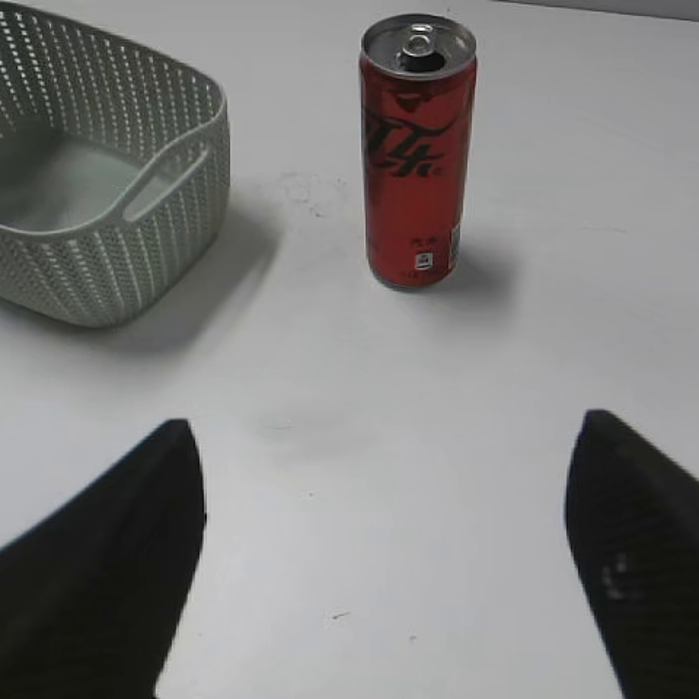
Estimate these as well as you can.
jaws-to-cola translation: 1 inch right, then 0 inches up, then 10 inches forward
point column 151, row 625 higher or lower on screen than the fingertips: lower
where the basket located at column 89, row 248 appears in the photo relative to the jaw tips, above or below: above
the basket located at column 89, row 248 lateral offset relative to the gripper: 6 inches left
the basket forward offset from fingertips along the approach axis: 9 inches
